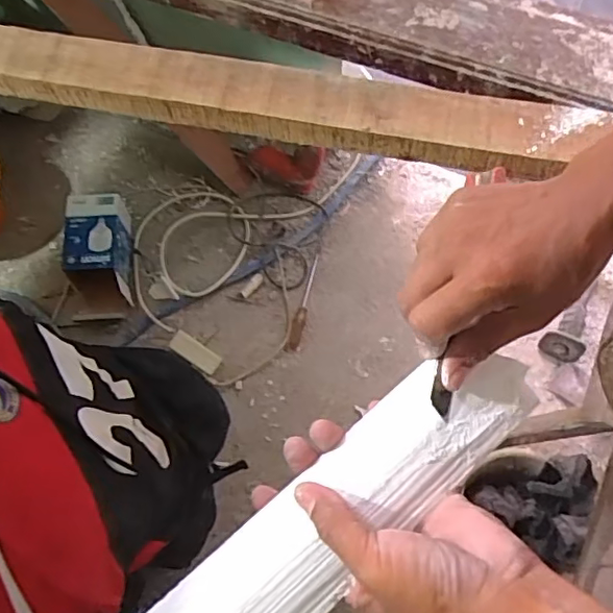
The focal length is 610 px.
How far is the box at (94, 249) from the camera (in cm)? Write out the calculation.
Endpoints: (93, 194), (98, 320)
True size: about 26.0 cm
Size in the image = sqrt((98 - 93)^2 + (320 - 194)^2) = 126 px
Distance from the camera = focal length * true size / size in the image = 610 * 26.0 / 126 = 125.9 cm
